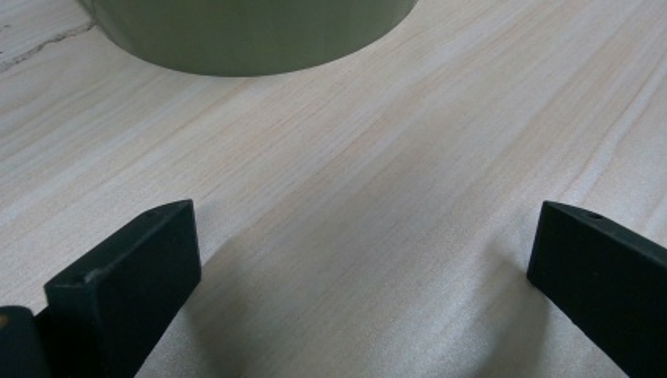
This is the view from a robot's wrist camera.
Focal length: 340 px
### Distance from the spot at (250, 37) to point (327, 221)?
I get 67 mm.

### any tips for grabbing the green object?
Back up to see it all first.

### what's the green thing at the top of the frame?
It's the lower part of a smooth, rounded container-like object, with the rest cut off by the frame.

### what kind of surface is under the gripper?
Pale wood-grain surface.

### Does the camera see point (327, 221) at a greater distance than point (444, 19)? Write 1 for yes and 0 for no.
0

